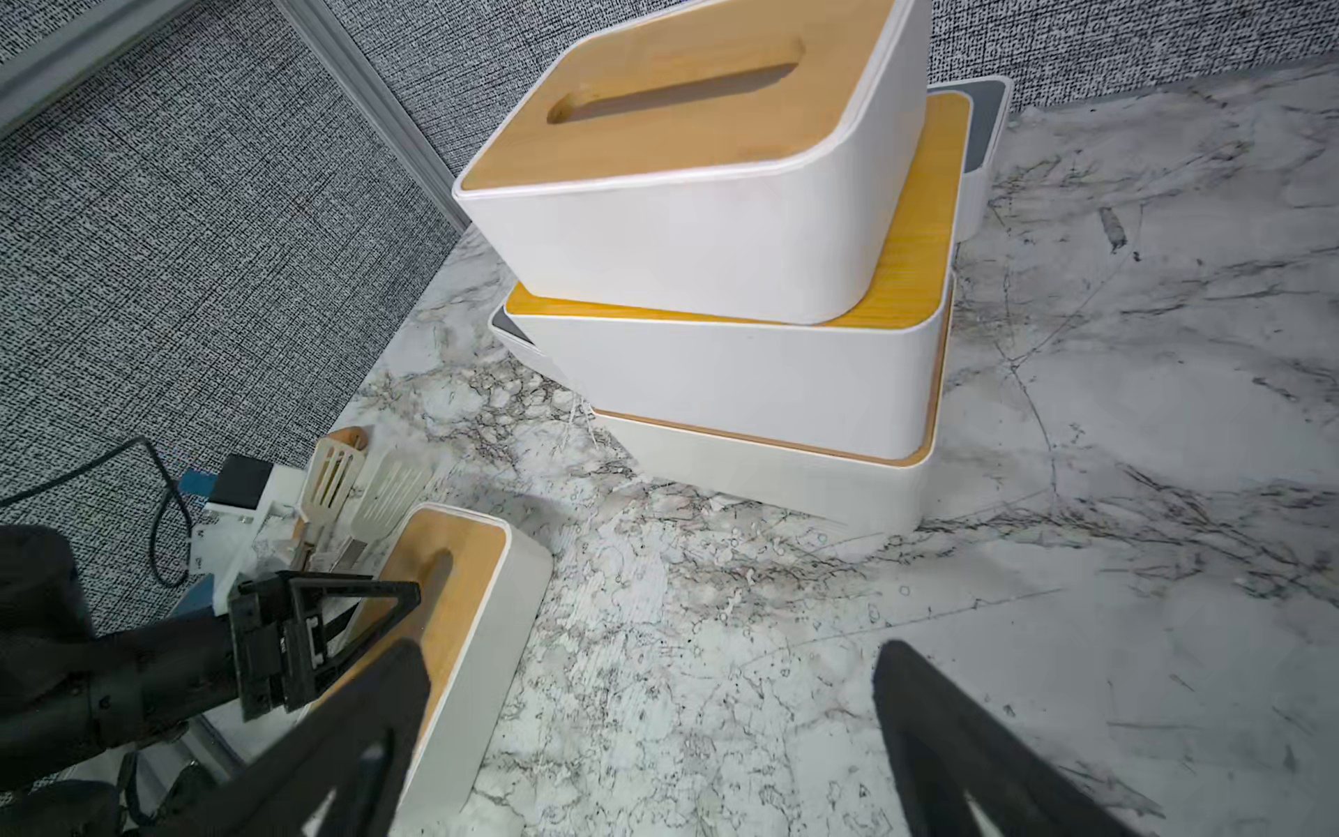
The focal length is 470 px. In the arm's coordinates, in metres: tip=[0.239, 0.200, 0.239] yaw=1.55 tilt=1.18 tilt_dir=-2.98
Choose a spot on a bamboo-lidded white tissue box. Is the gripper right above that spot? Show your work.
Bamboo-lidded white tissue box: pixel (690, 172)
Spot straight below the gripper: (822, 763)
Gap right in the image ≈ 0.023 m (measured in the arm's xy plane; from this camera angle, the point appears left of the landing spot)
Gap up in the image ≈ 0.121 m
Image right, in the arm's axes = (cos(yaw), sin(yaw)) = (cos(1.55), sin(1.55)) = (0.021, 1.000)
Image up, in the arm's axes = (-sin(yaw), cos(yaw)) = (-1.000, 0.021)
Move = gap right × image right + gap up × image up = 0.023 × (0.021, 1.000) + 0.121 × (-1.000, 0.021) = (-0.121, 0.026) m
Target = tip + move = (0.239, 0.200) + (-0.121, 0.026) = (0.118, 0.226) m
Distance to move = √((-0.121)² + 0.026²) = 0.124 m
Lined up (within 0.02 m)? 0.124 ≥ 0.02, so no
